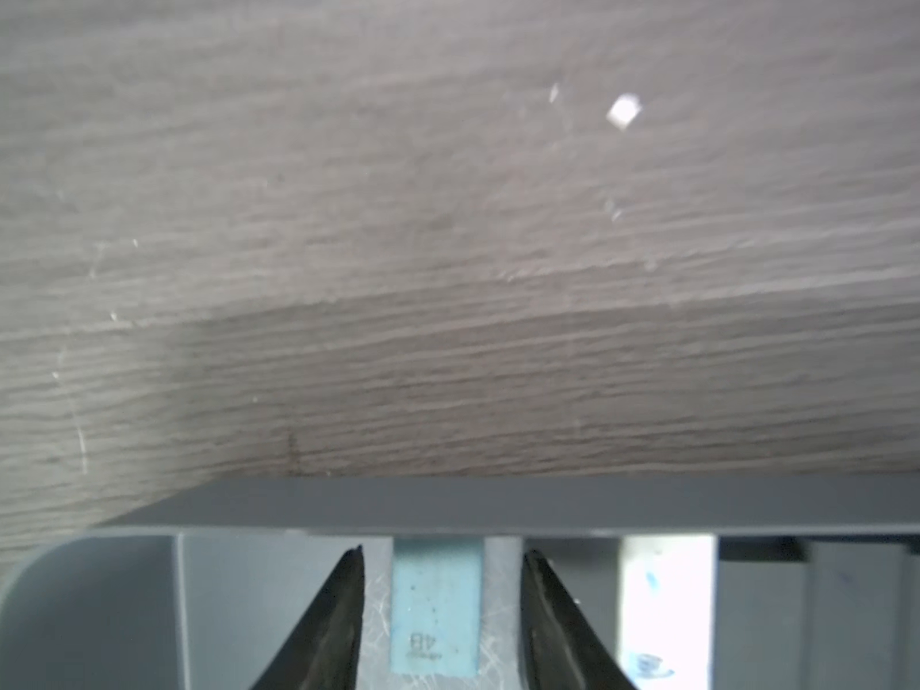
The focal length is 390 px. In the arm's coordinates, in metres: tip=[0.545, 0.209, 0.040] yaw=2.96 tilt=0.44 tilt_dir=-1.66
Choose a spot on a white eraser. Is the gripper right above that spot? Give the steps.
White eraser: at (624, 111)
Spot straight below the gripper: (454, 556)
Offset right in the image ≈ 0.047 m
Offset up in the image ≈ 0.110 m
Image right, in the arm's axes = (cos(yaw), sin(yaw)) = (cos(2.96), sin(2.96)) = (-0.984, 0.181)
Image up, in the arm's axes = (-sin(yaw), cos(yaw)) = (-0.181, -0.984)
Move = offset right * image right + offset up * image up = 0.047 * (-0.984, 0.181) + 0.110 * (-0.181, -0.984) = (-0.066, -0.100) m
Goal = tip + move = (0.545, 0.209) + (-0.066, -0.100) = (0.479, 0.109) m
Distance to move = sqrt((-0.066)^2 + (-0.100)^2) = 0.120 m
Lined up (within 0.02 m)? 0.120 >= 0.02, so no
